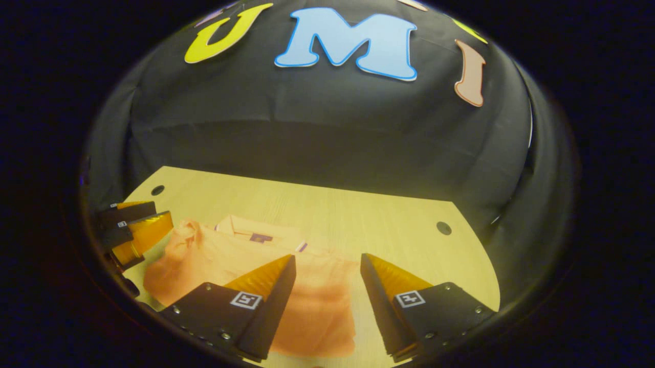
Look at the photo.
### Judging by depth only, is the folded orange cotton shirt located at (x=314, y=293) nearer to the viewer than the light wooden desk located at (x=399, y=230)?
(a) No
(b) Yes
b

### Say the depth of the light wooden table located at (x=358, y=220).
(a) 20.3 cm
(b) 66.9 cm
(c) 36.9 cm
c

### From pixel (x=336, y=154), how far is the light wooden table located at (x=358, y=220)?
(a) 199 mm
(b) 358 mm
a

